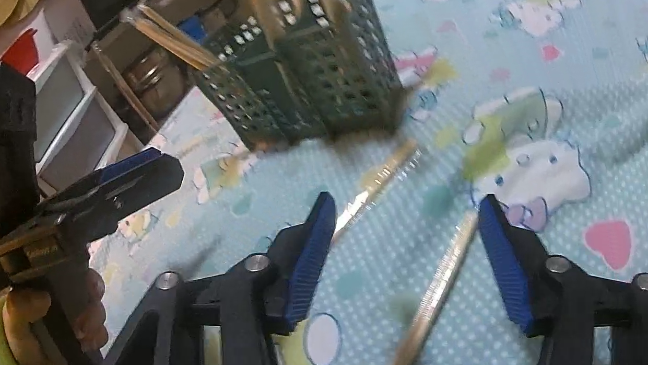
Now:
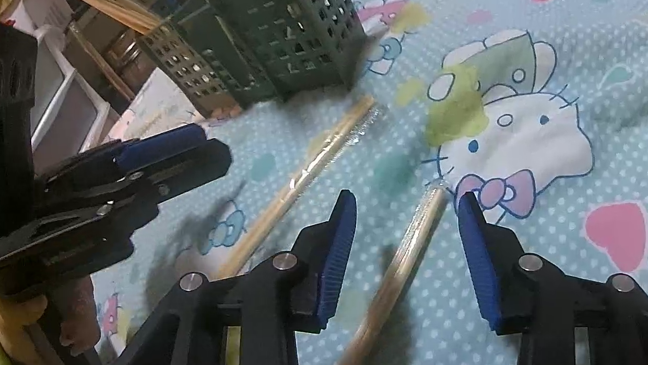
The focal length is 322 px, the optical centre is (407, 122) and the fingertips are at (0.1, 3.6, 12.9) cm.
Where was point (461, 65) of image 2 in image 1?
[488, 116]
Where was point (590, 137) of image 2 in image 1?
[589, 172]
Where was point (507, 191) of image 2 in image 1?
[526, 213]
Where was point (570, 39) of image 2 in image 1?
[574, 95]
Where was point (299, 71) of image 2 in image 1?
[349, 116]
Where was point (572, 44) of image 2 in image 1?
[575, 99]
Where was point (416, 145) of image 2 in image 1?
[455, 179]
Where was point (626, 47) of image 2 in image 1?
[619, 99]
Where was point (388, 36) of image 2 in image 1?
[424, 88]
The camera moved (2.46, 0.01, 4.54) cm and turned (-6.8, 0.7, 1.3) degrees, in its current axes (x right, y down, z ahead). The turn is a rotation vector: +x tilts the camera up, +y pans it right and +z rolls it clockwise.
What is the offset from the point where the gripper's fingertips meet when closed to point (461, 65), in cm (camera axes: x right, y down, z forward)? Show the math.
Same point in image 1: (488, 116)
Lens distortion: small
Without the rotation = (488, 116) rotated by (6.8, -0.7, -1.3) degrees = (484, 76)
Shift in x = 484 - 461 = 23 px
Pixels from centre = 484 - 407 = 77 px
Depth = (focal length · move right - pixels from centre · move ahead) / shift = (322 · 2.46 - 77 · 4.54) / 23 = (792.12 - 349.58) / 23 = 442.54 / 23 = 19.2 cm
Right of the camera = (x - centre x) · depth / focal length = (461 - 407) · 19.2 / 322 = 3.2 cm
Down from the camera = (y - centre y) · depth / focal length = (65 - 122) · 19.2 / 322 = -3.4 cm
From the fingertips = (right, down, depth) - fingertips = (3.2, -3.4, 19.2) - (0.1, 3.6, 12.9) = (3.1, -7.0, 6.3) cm
Between the fingers? no
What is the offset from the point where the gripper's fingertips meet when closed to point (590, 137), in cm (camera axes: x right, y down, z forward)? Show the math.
Same point in image 1: (589, 172)
Lens distortion: too large to triangulate
Depth ≈ 14.0 cm
Right of the camera ≈ 9.0 cm
Down from the camera ≈ 0.7 cm
From the fingertips = (right, down, depth) - fingertips = (9.0, 0.7, 14.0) - (0.1, 3.6, 12.9) = (8.9, -2.9, 1.1) cm
Between the fingers? no
